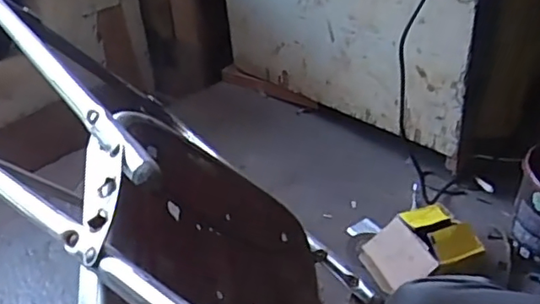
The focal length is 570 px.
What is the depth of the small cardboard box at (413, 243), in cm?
89.5
